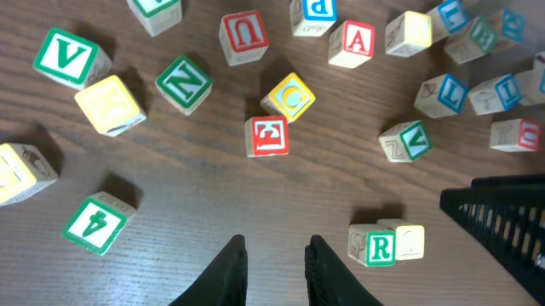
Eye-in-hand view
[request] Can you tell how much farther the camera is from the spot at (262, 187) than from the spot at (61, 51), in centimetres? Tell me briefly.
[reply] My estimate is 6.5 centimetres.
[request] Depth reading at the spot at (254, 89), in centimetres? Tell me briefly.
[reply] The depth is 24.4 centimetres.
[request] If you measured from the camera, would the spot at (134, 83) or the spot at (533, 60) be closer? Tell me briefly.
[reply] The spot at (134, 83) is nearer the lens.
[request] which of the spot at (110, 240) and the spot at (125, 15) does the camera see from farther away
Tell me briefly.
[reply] The spot at (125, 15), it's more distant.
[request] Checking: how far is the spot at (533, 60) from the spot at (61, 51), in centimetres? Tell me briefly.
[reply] approx 49.0 centimetres
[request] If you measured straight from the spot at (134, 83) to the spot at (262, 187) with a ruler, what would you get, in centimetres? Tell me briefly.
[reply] Estimated: 13.4 centimetres.
